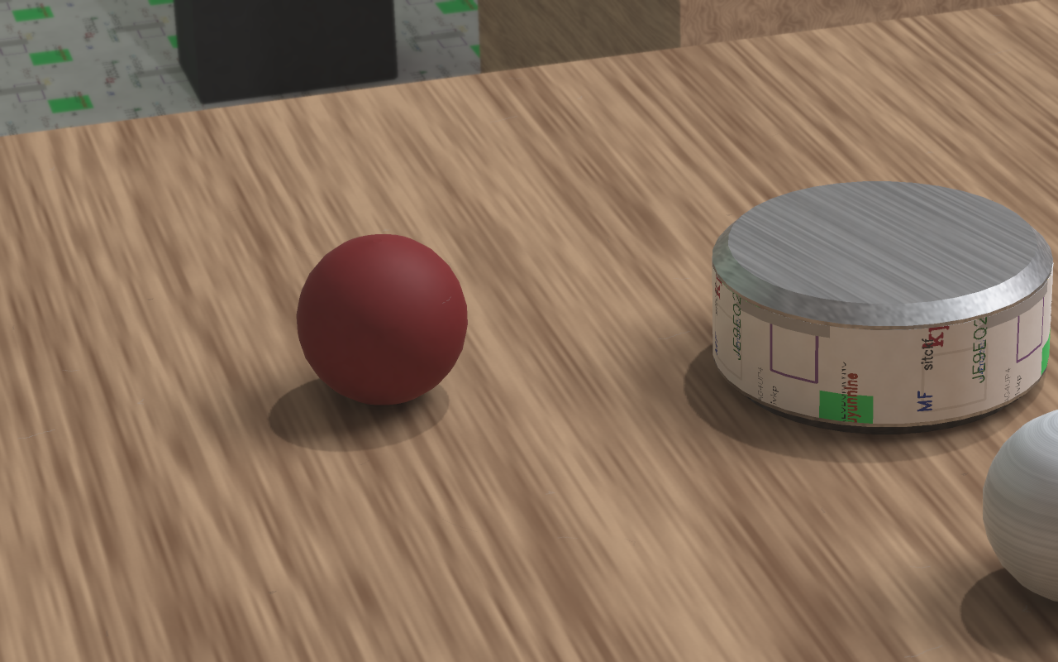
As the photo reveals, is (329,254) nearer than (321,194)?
Yes

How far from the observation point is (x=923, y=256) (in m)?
0.734

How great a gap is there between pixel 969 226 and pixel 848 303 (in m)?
0.056

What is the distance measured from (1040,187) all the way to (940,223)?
0.389 feet

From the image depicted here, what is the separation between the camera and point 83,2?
3835mm

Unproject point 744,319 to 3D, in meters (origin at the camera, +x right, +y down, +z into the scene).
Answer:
(0.053, -0.003, 0.728)

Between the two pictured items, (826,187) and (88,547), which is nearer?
(88,547)

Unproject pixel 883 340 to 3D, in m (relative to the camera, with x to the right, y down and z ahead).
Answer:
(0.085, 0.002, 0.709)

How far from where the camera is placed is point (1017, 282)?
72.1 centimetres

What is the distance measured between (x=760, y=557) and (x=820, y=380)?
63 mm

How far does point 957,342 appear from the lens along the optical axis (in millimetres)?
712

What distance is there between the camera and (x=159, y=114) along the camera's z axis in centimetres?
345.6

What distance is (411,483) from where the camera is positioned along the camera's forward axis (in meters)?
0.710

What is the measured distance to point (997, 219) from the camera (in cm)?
75.3

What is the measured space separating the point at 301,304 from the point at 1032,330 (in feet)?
0.591

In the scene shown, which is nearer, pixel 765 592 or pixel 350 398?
pixel 765 592

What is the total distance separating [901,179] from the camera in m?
0.871
